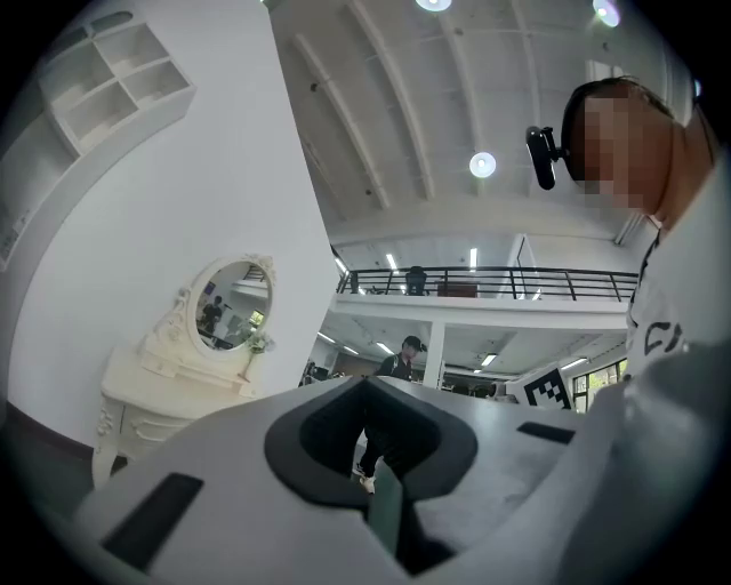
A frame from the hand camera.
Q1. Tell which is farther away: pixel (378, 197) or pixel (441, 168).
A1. Pixel (378, 197).

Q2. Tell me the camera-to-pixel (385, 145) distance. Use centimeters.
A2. Approx. 318 cm.

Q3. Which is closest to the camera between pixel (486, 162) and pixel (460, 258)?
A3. Pixel (486, 162).

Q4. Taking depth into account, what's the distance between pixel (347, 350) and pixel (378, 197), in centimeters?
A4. Approx. 428 cm.

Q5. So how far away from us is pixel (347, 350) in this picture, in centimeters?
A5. Approx. 488 cm.

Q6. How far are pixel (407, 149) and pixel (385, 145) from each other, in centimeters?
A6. Approx. 49 cm.

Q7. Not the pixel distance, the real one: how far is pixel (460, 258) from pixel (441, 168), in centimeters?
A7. Approx. 232 cm.

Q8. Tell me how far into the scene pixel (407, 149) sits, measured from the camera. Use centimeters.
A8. Approx. 312 cm.

